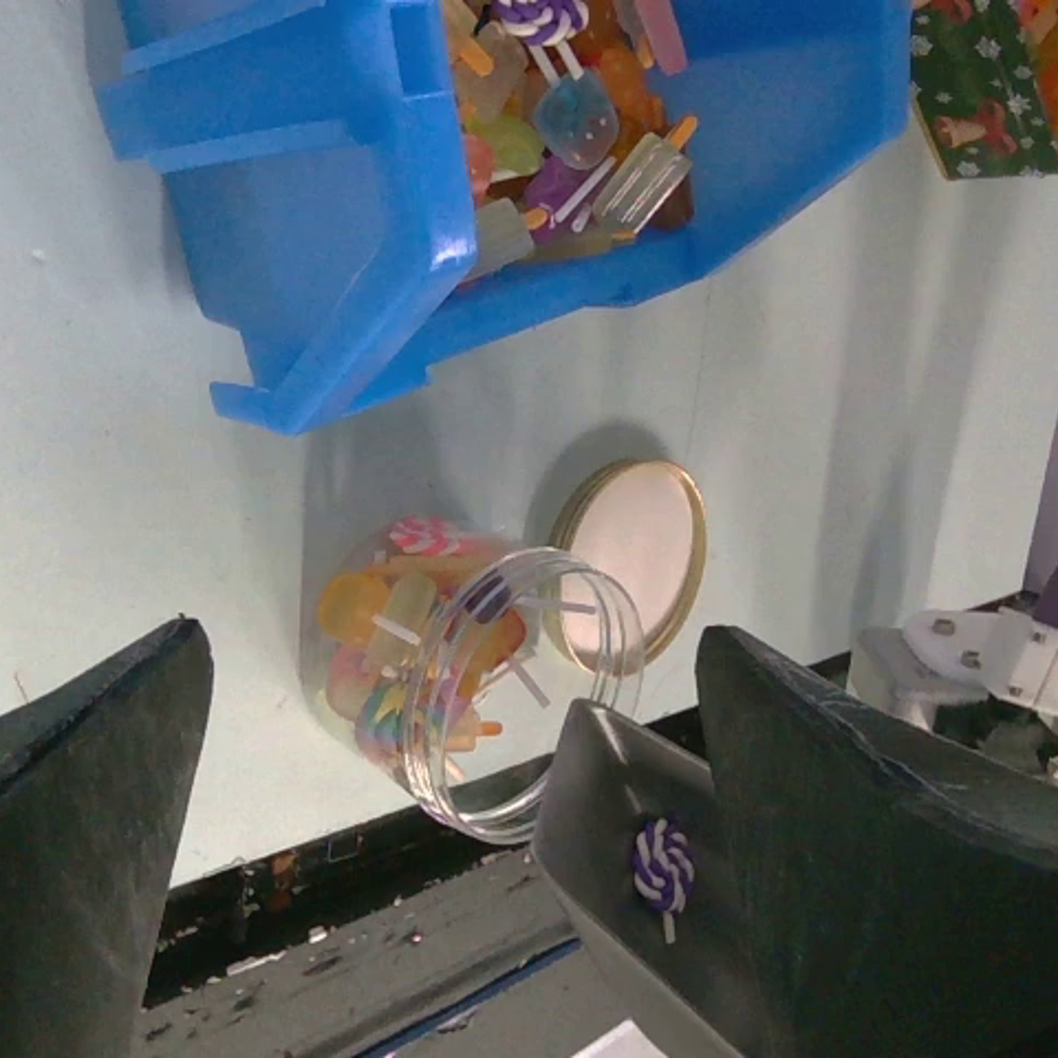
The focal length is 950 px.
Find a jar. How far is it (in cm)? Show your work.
Position in the image: (472, 629)
Edges: (380, 768), (555, 550)
Span in the image = √((555 − 380)² + (768 − 550)²) = 280 px
True span ≈ 7.8 cm
Depth = focal length × true span ÷ span in the image = 950 × 7.8 ÷ 280 = 26.5 cm
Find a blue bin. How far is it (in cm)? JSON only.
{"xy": [278, 100], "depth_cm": 15.3}
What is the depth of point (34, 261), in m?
0.211
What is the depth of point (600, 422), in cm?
34.7
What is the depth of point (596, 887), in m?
0.233
